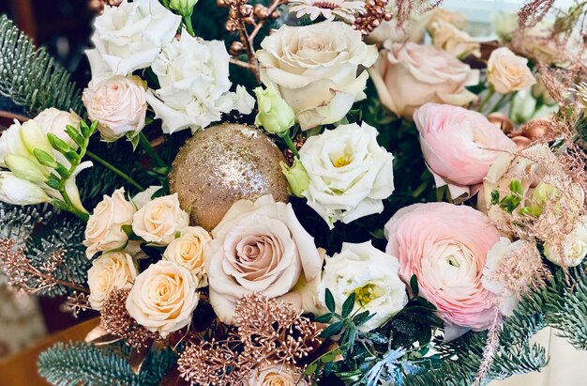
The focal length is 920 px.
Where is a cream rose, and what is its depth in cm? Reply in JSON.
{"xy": [259, 254], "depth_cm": 53.5}
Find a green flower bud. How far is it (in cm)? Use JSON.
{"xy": [273, 112], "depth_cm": 54.6}
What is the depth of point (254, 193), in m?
0.56
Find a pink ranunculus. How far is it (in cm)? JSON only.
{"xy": [445, 258], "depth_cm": 54.8}
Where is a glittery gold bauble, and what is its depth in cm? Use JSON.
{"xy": [226, 171], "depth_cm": 55.6}
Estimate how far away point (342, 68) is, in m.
0.56
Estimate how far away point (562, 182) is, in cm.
52.5
